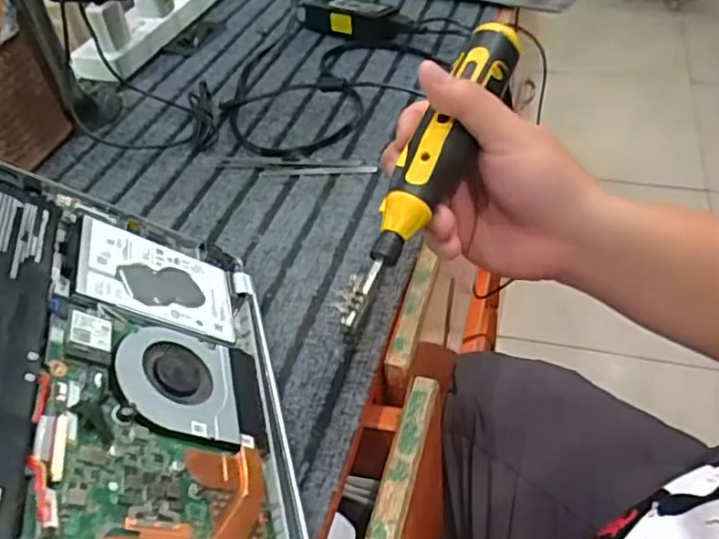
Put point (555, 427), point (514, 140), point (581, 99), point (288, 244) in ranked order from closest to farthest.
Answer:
point (514, 140)
point (288, 244)
point (555, 427)
point (581, 99)

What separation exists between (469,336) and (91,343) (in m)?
0.757

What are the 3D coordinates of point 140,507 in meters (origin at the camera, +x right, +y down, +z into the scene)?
(-0.094, 0.103, 0.295)

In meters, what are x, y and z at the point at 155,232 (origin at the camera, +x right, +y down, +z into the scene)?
(-0.136, -0.026, 0.442)

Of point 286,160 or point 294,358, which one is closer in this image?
point 294,358

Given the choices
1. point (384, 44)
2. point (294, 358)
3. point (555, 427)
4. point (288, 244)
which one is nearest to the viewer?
point (294, 358)

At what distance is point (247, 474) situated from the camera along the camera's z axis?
345 millimetres

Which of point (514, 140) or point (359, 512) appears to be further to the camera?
point (359, 512)

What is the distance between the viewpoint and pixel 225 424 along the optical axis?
0.355m

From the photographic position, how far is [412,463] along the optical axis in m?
0.367

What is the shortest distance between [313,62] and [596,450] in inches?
18.98

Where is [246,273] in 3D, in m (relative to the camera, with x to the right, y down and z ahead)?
(-0.080, 0.002, 0.470)

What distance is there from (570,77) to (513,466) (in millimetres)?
1553

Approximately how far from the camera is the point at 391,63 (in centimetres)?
69.1

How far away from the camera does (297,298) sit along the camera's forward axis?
1.502ft

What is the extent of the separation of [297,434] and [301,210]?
0.204 meters

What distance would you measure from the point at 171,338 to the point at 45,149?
0.316 metres

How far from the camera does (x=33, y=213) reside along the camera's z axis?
1.251 ft

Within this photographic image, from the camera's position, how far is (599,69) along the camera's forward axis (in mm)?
1866

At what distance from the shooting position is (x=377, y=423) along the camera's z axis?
1.344ft

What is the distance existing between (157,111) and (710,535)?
0.577 metres

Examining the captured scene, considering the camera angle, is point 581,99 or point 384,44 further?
point 581,99

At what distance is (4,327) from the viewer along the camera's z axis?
31.1cm
